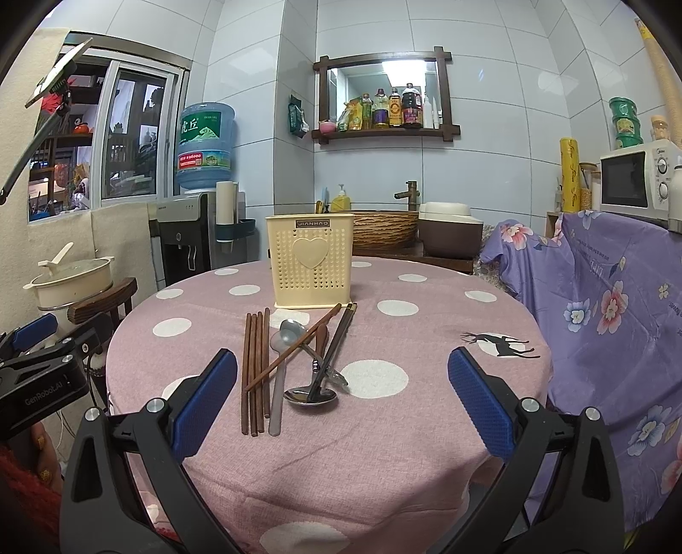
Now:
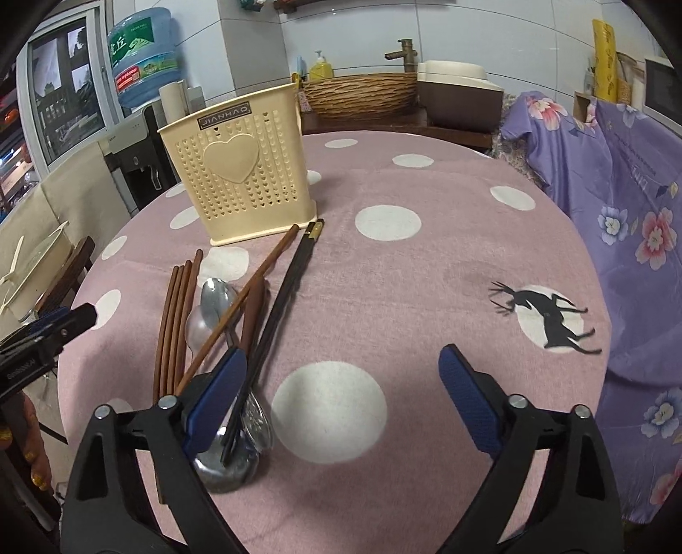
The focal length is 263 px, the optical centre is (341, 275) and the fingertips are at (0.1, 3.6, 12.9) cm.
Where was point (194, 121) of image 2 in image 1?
[293, 221]
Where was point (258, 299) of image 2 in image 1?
[324, 333]
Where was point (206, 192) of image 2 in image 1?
[286, 269]
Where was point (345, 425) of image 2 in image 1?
[385, 383]
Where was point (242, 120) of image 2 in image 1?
[322, 229]
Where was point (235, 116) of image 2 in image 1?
[320, 225]
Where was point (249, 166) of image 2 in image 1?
[319, 259]
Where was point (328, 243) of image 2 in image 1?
[361, 315]
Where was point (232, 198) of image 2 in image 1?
[302, 278]
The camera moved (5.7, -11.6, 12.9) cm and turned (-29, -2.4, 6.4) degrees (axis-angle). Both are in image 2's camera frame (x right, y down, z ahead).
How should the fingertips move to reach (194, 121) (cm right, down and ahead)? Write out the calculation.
Same point in image 1: (293, 221)
Lens distortion: too large to triangulate
Estimated depth ≈ 18.3 cm
Right of the camera ≈ -13.5 cm
Down from the camera ≈ -14.1 cm
Offset = (right, down, depth) − fingertips = (-13.5, -14.1, 18.3) − (0.1, 3.6, 12.9) = (-13.6, -17.7, 5.4) cm
If I closed now, would that point be between the fingertips? no
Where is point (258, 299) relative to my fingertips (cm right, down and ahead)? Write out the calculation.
Same point in image 1: (324, 333)
Lens distortion: small
With the camera's turn undone = (324, 333) rotated by (29, 2.4, -6.4) degrees = (334, 198)
Disparity in y = 198 − 299 = -101 px
Pixels from centre = 198 − 275 = -77 px
Depth = (focal length × move down − pixels from centre × move ahead) ÷ disparity = (263 × (-11.6) − (-77) × 12.9) ÷ (-101) = (-3050.8 − (-993.3)) ÷ (-101) = -2057.5 ÷ (-101) = 20.4 cm
Right of the camera ≈ -6.7 cm
Down from the camera ≈ 2.0 cm
Offset = (right, down, depth) − fingertips = (-6.7, 2.0, 20.4) − (0.1, 3.6, 12.9) = (-6.8, -1.6, 7.5) cm
If I closed now, would that point be between the fingertips? no
